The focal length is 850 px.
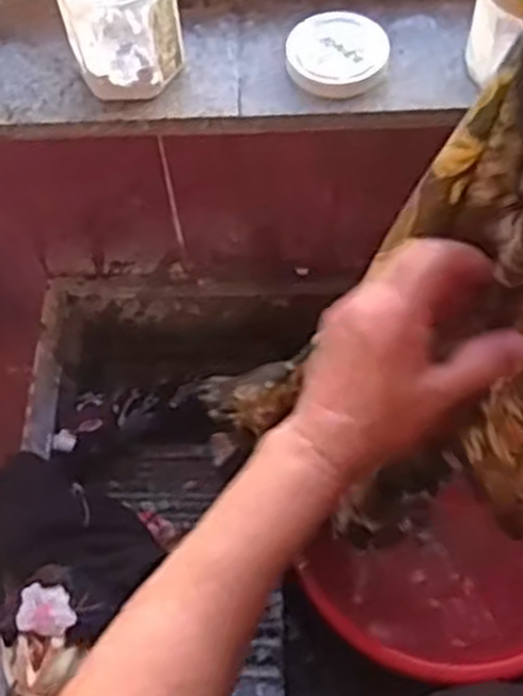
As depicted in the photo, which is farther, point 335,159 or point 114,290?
point 114,290

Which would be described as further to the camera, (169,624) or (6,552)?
(6,552)

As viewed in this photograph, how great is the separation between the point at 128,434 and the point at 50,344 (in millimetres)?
120

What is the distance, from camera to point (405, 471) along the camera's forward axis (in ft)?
2.060

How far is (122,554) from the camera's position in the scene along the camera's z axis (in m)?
0.704

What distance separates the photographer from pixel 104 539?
2.308ft

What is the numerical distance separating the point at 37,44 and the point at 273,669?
22.73 inches

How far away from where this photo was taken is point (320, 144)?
766 mm

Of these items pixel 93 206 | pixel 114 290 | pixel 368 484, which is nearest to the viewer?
pixel 368 484

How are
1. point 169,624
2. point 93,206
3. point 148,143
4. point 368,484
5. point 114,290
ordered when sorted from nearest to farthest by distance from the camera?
point 169,624, point 368,484, point 148,143, point 93,206, point 114,290

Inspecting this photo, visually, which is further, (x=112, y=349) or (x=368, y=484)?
(x=112, y=349)

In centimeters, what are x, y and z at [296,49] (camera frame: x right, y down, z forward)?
(2.9, -25.1, 69.7)

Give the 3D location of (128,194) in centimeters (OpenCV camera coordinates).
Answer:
(-12.4, -14.4, 78.1)

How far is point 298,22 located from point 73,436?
0.431 meters

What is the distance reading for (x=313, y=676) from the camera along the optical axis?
0.923 metres

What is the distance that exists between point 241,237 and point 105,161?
17.0 centimetres

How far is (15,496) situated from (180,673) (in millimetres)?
396

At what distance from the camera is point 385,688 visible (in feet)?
2.967

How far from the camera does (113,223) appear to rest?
819 millimetres

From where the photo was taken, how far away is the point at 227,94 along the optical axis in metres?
0.699

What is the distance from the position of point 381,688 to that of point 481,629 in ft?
0.465

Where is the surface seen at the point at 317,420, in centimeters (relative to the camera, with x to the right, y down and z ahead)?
(2.7, 3.4, 41.9)

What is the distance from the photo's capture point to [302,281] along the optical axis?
887mm
